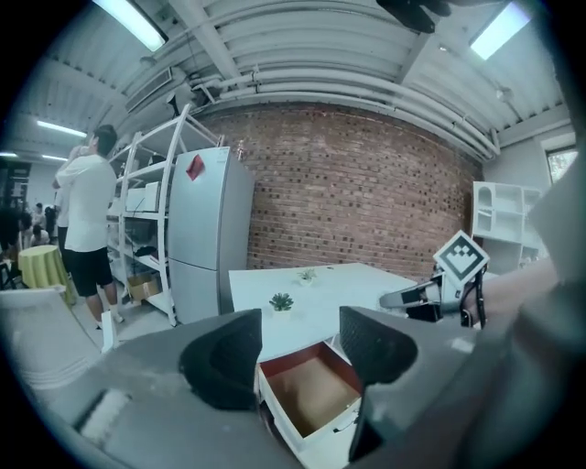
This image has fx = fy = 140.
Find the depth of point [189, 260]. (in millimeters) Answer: 860 mm, roughly.
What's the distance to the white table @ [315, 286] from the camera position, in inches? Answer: 27.7 in, roughly.
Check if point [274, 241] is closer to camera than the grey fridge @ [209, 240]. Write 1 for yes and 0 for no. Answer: 0
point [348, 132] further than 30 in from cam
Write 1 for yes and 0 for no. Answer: 1
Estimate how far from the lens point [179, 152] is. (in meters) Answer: Around 1.079 m.
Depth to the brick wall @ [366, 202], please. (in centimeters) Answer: Somewhere near 125.3 cm.
